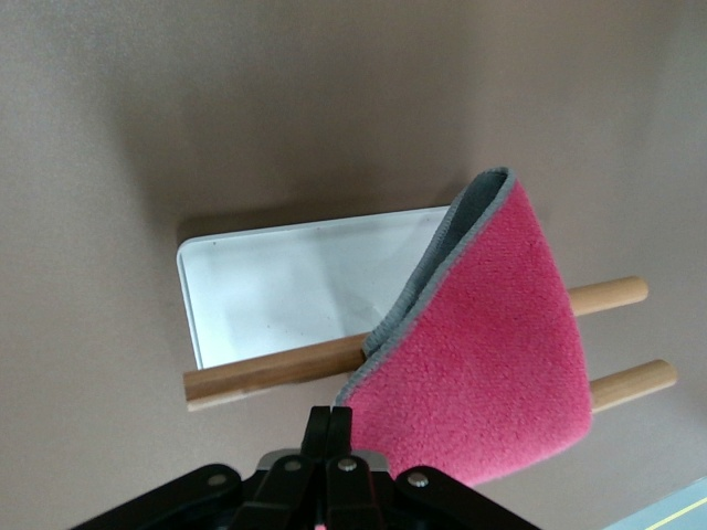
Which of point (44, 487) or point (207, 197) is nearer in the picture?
point (207, 197)

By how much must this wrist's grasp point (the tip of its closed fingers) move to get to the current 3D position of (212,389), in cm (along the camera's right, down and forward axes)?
(-4.7, -1.5, 0.5)

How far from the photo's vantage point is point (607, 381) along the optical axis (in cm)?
22.5

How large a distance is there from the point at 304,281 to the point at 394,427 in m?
0.12

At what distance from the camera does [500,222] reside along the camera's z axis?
7.38 inches

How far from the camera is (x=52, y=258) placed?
214mm

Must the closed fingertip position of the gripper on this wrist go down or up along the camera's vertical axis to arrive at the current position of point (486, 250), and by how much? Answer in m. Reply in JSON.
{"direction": "up", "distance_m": 0.071}

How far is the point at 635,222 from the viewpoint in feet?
1.17

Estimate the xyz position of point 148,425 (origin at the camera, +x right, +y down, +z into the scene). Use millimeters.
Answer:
(-131, 98, 266)

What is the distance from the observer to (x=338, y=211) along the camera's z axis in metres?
0.26

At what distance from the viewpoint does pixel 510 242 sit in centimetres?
18.7

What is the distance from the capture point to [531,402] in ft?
0.59

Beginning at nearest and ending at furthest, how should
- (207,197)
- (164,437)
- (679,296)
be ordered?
(207,197) → (164,437) → (679,296)

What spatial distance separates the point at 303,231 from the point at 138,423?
0.517 feet

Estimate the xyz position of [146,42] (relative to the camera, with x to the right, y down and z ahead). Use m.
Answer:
(-0.097, -0.105, 0.196)

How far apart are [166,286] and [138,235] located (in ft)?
0.10

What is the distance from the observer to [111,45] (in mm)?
192

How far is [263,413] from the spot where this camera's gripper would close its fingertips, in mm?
145

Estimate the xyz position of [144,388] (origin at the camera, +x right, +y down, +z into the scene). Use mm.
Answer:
(-128, 71, 256)

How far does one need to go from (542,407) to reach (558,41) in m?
0.23

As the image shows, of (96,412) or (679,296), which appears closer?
(96,412)

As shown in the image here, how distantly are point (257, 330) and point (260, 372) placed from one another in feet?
0.31

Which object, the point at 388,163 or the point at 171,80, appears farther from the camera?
the point at 388,163

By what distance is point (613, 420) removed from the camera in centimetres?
45.4

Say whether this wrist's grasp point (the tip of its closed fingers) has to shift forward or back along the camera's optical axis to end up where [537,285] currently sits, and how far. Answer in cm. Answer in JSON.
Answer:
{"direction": "forward", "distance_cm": 2.3}

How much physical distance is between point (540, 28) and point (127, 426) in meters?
0.35

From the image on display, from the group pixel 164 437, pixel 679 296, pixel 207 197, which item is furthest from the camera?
pixel 679 296
